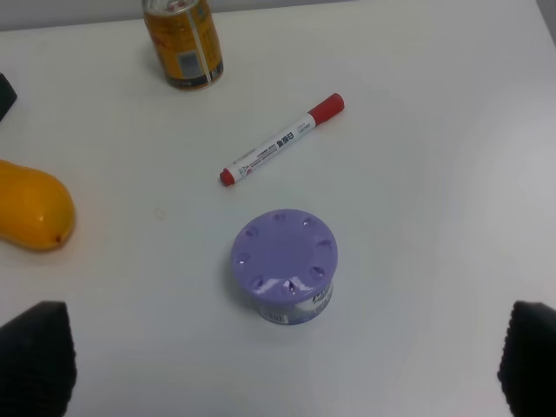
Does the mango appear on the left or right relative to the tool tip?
left

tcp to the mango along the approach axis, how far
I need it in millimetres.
about 288 millimeters

